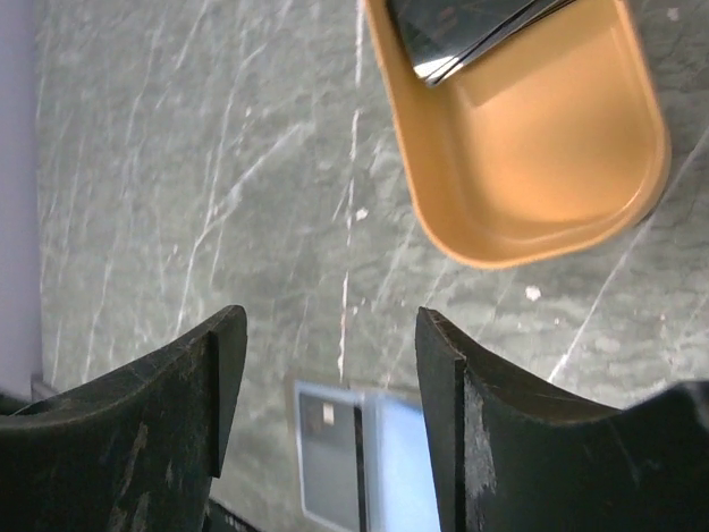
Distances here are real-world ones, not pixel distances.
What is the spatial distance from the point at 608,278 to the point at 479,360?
152 mm

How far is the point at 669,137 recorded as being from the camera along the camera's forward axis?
20.1 cm

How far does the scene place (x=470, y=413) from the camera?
83 mm

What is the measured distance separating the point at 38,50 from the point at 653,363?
2.313 ft

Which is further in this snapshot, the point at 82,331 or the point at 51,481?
the point at 82,331

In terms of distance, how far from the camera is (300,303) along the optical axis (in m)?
0.341

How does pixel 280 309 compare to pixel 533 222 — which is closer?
pixel 533 222

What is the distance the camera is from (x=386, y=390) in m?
0.301

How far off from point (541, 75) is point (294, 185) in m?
0.171

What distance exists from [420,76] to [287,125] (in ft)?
0.410

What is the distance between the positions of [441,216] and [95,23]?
18.01 inches

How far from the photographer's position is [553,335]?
0.239 meters

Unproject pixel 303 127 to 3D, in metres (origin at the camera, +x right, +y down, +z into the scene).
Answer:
(-0.034, -0.093, 0.328)

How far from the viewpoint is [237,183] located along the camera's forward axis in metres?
0.374

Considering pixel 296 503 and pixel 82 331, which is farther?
pixel 82 331

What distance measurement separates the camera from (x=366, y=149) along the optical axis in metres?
0.297

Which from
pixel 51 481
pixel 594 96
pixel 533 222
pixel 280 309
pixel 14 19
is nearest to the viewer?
pixel 51 481

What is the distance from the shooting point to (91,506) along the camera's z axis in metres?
0.061

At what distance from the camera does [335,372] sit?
1.068ft

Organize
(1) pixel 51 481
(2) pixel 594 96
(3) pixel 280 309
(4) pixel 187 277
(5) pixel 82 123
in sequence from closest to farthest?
(1) pixel 51 481, (2) pixel 594 96, (3) pixel 280 309, (4) pixel 187 277, (5) pixel 82 123

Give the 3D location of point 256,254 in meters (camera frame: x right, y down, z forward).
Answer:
(-0.073, -0.009, 0.366)

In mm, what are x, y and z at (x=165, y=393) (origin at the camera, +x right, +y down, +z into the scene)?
(-33, 22, 86)

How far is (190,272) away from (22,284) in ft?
1.186
